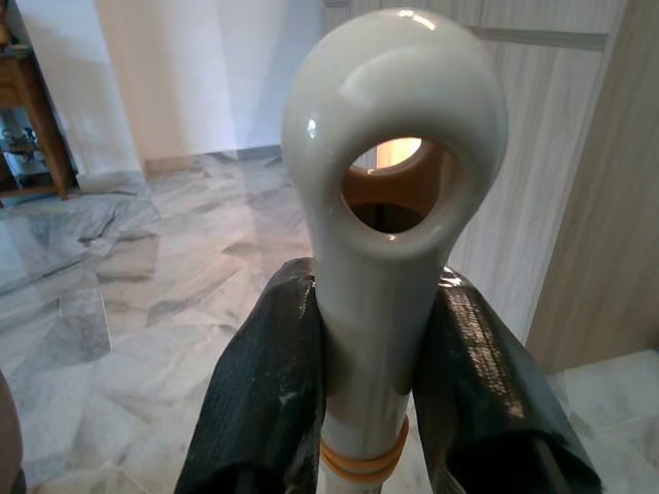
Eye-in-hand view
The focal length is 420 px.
Prompt: how far away is the broom handle at pixel (390, 206) from the camera in this shot
Answer in centimeters. Leave out the unit. Answer unknown if you can't see it.
Response: 7

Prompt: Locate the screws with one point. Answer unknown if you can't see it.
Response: unknown

Prompt: How far is the spot at (636, 170) from me, looking through this camera? Answer in centimeters. Leave out the unit.
Response: 78

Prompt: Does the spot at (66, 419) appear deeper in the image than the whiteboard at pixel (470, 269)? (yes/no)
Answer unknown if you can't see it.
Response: unknown

Prompt: How far does the camera sit from the spot at (389, 400)? Answer in centimeters. Leave out the unit.
Response: 8

